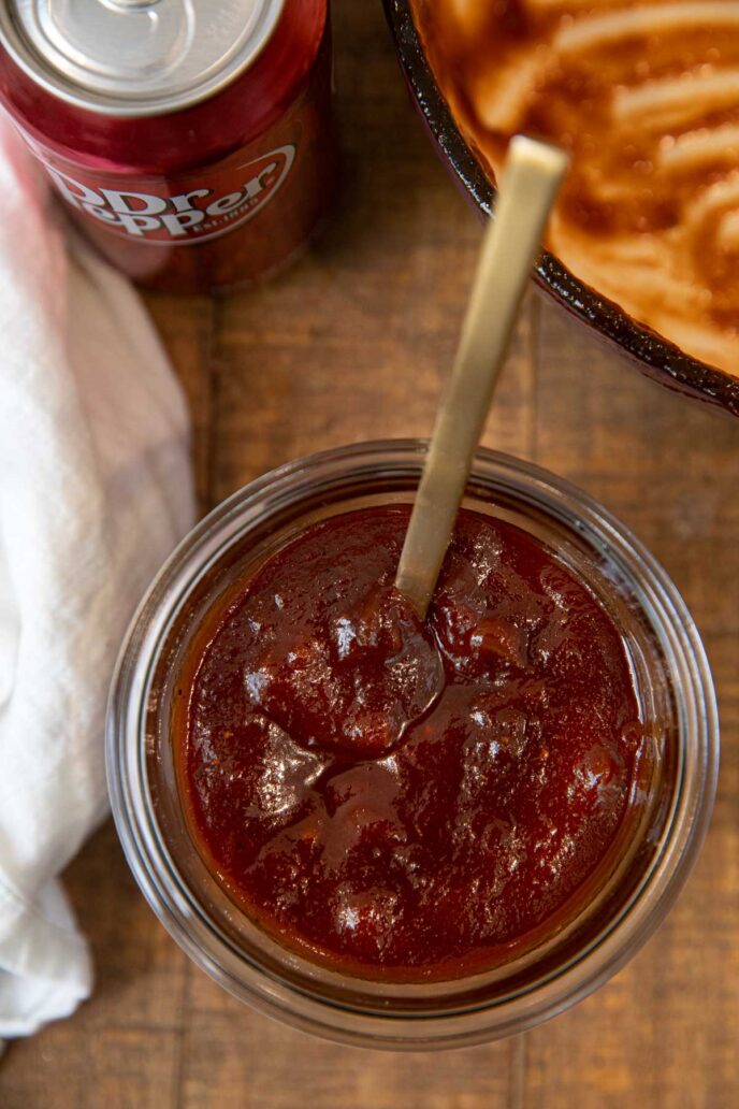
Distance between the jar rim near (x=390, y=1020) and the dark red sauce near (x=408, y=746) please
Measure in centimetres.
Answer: 5.2 cm
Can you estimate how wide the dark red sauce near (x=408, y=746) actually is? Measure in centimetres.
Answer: 8.4 cm
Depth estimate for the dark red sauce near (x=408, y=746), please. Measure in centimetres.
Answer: 31.9 cm
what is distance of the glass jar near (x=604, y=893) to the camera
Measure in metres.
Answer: 0.335 m
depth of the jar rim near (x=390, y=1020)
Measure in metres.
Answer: 0.330 m
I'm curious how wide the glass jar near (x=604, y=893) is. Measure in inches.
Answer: 4.4 in
